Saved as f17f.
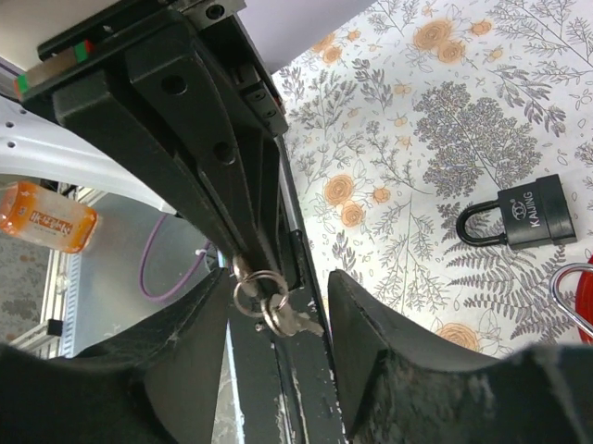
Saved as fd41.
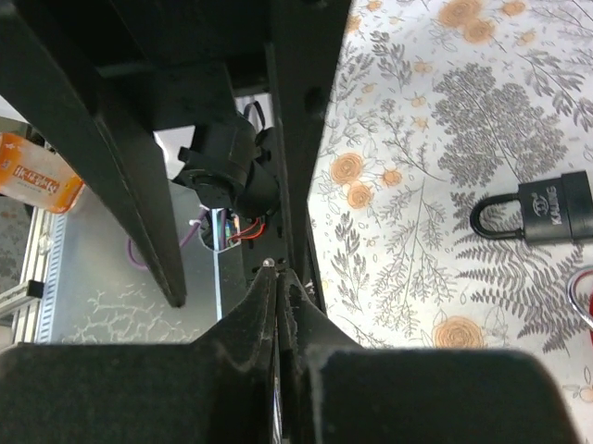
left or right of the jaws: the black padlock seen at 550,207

right

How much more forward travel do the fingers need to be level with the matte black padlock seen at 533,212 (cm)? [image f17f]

13.7

